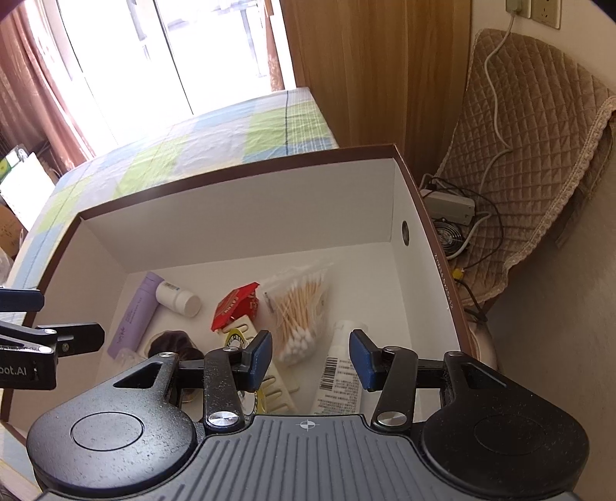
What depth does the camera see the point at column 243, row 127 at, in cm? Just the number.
51
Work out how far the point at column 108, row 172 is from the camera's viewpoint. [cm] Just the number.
54
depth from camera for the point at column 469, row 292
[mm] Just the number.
584
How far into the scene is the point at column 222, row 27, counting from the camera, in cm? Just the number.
201
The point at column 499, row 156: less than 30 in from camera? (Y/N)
Y.
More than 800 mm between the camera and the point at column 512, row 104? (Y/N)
N.
